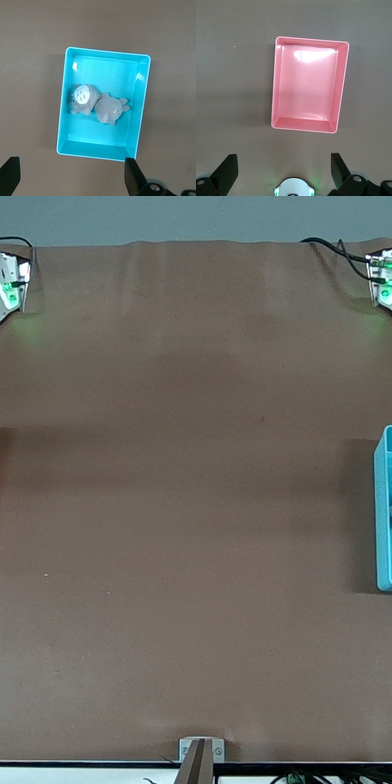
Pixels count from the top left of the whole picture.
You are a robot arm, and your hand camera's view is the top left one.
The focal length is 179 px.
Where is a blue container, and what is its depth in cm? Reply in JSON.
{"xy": [61, 125], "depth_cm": 56.0}
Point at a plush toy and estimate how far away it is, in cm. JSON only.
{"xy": [96, 106], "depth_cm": 56.9}
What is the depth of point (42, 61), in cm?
60.9
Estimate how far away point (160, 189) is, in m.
0.103
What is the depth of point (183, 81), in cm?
60.2
